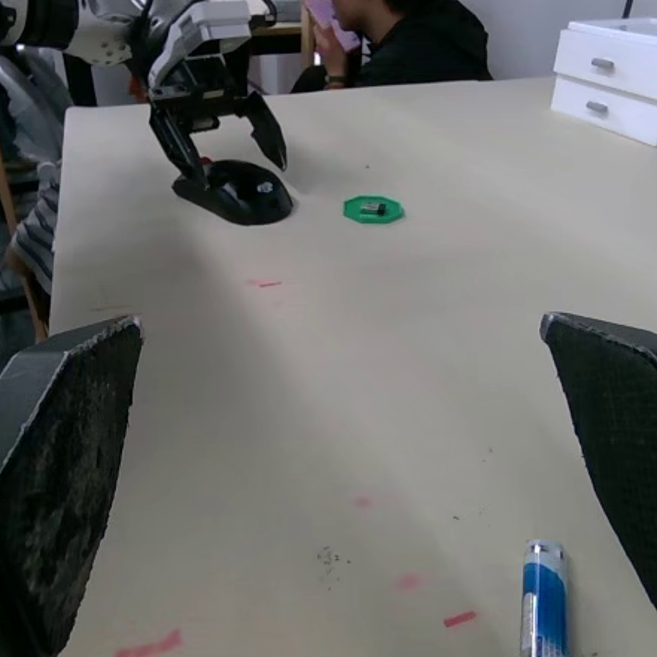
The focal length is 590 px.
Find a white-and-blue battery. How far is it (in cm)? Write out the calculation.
Pixel: (544, 636)
Opposite edges: (522, 599), (566, 599)
Size in pixels = 566 - 522 = 44 px
Physical size ~ 1.4 cm
Distance from the camera = focal length * physical size / size in pixels = 590 * 1.4 / 44 = 18.8 cm
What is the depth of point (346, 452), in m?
0.249
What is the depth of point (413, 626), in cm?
18.6
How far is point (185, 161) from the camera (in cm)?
46.4
